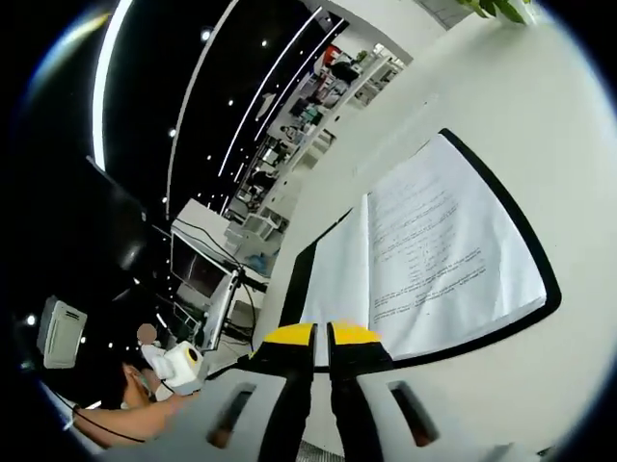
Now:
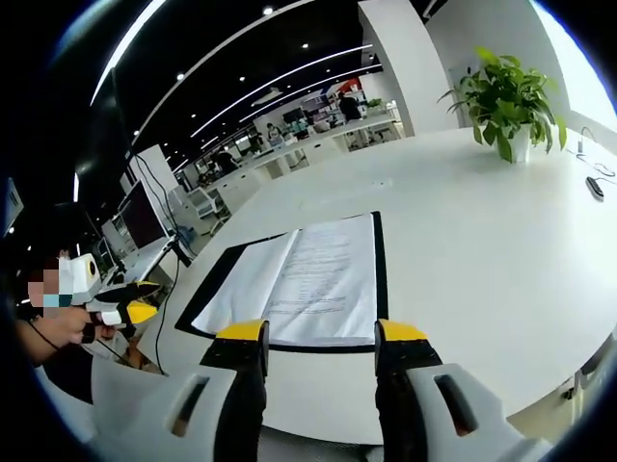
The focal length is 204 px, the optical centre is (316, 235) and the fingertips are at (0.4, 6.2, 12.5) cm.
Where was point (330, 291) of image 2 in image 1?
[451, 250]
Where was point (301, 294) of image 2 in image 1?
[411, 272]
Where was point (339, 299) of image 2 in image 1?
[472, 256]
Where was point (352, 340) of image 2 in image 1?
[520, 311]
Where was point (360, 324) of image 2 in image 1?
[520, 281]
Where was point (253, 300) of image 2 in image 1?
[349, 308]
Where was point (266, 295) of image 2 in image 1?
[364, 295]
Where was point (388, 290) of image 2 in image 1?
[525, 215]
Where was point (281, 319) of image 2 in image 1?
[400, 320]
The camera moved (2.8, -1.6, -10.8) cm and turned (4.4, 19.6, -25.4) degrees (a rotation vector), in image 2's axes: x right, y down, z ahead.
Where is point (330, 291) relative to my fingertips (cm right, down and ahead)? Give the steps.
Match in image 1: (451, 250)
Lens distortion: too large to triangulate
Depth by eye ≈ 30.1 cm
Right of the camera ≈ 2.1 cm
Down from the camera ≈ 8.5 cm
Offset = (right, down, depth) - fingertips = (2.1, 8.5, 30.1) - (0.4, 6.2, 12.5) = (1.7, 2.3, 17.6) cm
Would closing now pinch that exact spot? no
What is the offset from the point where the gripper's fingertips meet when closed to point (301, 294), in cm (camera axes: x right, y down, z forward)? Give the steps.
Match in image 1: (411, 272)
Lens distortion: too large to triangulate
Depth by eye ≈ 32.0 cm
Right of the camera ≈ -2.5 cm
Down from the camera ≈ 9.6 cm
Offset = (right, down, depth) - fingertips = (-2.5, 9.6, 32.0) - (0.4, 6.2, 12.5) = (-2.9, 3.4, 19.5) cm
Would closing now pinch that exact spot? no
